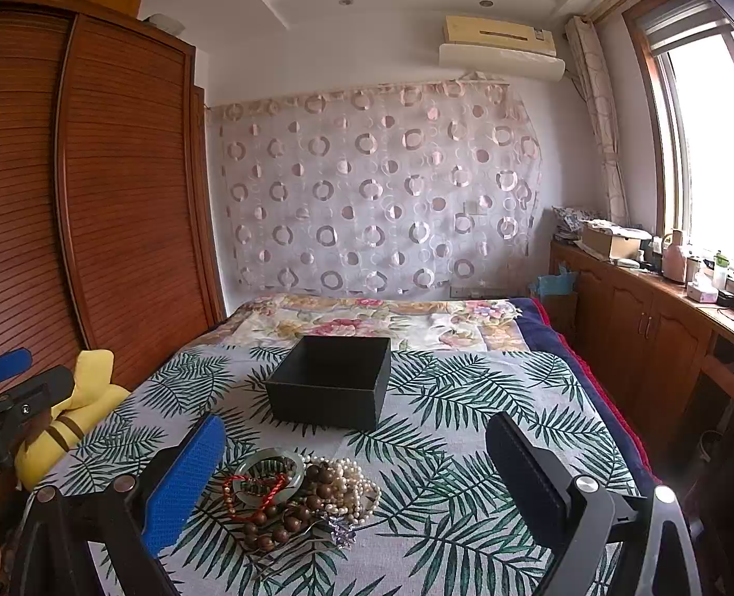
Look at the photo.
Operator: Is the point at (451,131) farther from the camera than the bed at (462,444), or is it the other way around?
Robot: The point at (451,131)
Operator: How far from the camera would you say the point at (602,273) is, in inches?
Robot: ~54.5 in
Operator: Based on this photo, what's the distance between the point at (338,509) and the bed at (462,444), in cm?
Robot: ~15.0 cm
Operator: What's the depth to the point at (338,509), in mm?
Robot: ~222 mm
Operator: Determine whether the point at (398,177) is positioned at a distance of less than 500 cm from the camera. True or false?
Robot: True
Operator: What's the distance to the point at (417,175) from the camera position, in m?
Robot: ~2.022 m
